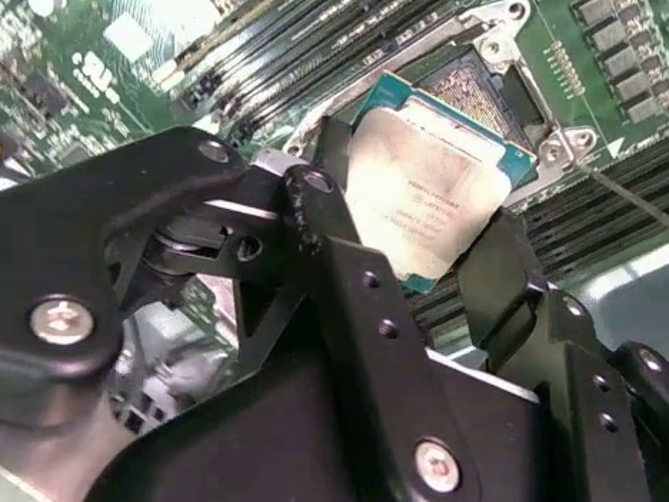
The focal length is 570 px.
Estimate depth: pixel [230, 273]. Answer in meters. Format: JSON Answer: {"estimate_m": 0.109}
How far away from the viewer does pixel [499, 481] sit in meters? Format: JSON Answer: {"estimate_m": 0.074}
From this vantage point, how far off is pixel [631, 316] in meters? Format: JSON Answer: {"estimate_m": 0.219}
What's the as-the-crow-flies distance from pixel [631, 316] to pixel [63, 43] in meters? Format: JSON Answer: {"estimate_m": 0.237}
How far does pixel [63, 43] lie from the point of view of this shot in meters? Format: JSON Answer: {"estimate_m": 0.202}
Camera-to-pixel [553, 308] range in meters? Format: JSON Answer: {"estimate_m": 0.116}
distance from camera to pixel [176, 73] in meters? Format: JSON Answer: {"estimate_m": 0.205}
